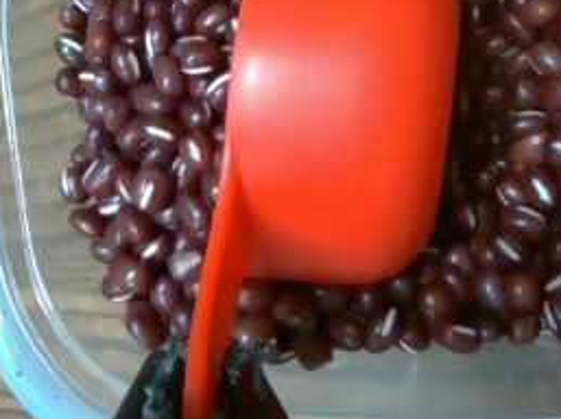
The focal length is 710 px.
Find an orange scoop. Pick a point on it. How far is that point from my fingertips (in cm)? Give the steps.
Where the fingertips would meet: pixel (217, 392), depth ≈ 9.5 cm
Orange scoop: pixel (343, 73), depth ≈ 9.1 cm
Ahead = object depth - fingertip depth = 9.1 - 9.5 = -0.4 cm
Right of the fingertips ≈ 1.6 cm
Down from the fingertips ≈ -4.2 cm
Straight-line distance = sqrt(ahead^2 + right^2 + down^2) = sqrt((-0.4)^2 + 1.6^2 + (-4.2)^2) = 4.5 cm
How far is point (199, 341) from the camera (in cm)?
8.2
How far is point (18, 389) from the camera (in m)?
0.114
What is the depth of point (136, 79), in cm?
12.8
